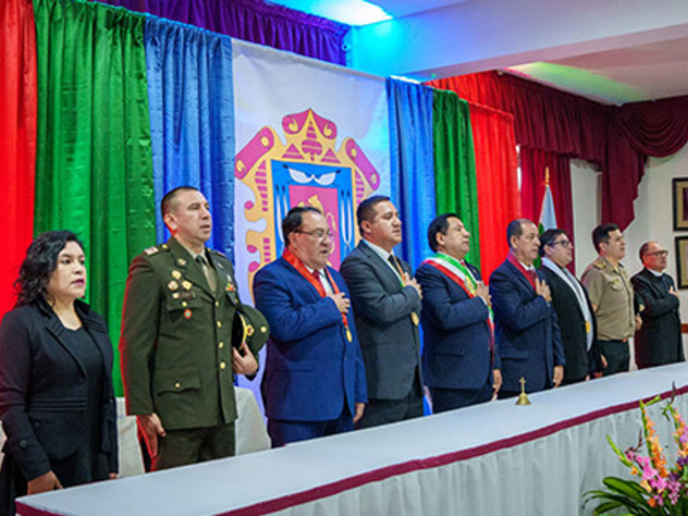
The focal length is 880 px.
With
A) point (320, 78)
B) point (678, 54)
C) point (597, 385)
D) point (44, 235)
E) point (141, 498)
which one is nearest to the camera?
point (141, 498)

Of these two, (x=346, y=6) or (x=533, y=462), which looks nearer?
(x=533, y=462)

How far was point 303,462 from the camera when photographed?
240cm

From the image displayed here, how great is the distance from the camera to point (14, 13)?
143 inches

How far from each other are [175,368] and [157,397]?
0.11m

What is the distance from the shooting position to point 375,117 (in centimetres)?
546

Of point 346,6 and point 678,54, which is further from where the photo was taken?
point 678,54

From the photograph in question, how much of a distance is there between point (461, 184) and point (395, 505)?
4.08 metres

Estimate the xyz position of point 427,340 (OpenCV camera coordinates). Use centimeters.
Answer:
(39, 38, 410)

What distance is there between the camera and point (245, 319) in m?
3.03

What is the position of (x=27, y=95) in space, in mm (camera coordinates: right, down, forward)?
(-1282, -658, 3648)

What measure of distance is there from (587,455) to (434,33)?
3.32 m

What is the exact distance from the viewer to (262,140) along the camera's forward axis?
185 inches

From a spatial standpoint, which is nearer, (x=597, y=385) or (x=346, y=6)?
(x=597, y=385)

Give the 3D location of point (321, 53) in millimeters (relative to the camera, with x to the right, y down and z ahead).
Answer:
(-136, -1272, 5494)

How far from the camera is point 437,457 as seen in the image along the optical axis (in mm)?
2399

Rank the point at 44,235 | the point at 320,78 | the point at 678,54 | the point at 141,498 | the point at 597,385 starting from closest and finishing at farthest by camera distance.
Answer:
the point at 141,498 < the point at 44,235 < the point at 597,385 < the point at 320,78 < the point at 678,54

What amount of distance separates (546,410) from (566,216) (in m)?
4.87

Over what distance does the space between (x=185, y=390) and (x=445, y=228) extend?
1706 millimetres

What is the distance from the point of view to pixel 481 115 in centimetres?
651

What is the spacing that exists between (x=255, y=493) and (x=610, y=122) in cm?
723

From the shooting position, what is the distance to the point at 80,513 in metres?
1.91

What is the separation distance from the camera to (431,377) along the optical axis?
4005 mm
